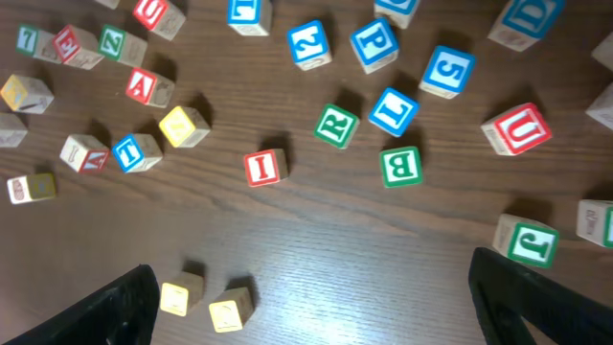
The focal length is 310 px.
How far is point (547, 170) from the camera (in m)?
0.253
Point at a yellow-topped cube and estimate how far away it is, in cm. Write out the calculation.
Pixel: (182, 291)
Edge pixels: (178, 315), (184, 273)
Size in the image = sqrt((184 - 178)**2 + (315 - 273)**2) = 42 px
Actual size ~ 4.2 cm
Depth = focal length * actual size / size in the image = 310 * 4.2 / 42 = 31.0 cm
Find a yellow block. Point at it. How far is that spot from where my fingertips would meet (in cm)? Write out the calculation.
Where the fingertips would meet: pixel (302, 285), depth ~ 9.5 cm
Yellow block: pixel (177, 127), depth ~ 29.9 cm
Forward = object depth - fingertip depth = 29.9 - 9.5 = 20.4 cm
Right of the fingertips ~ -12.1 cm
Down from the fingertips ~ -7.6 cm
Straight-line distance = sqrt(forward**2 + right**2 + down**2) = sqrt(20.4**2 + (-12.1)**2 + (-7.6)**2) = 24.9 cm
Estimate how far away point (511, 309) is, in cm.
7.8
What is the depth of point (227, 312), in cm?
30.1
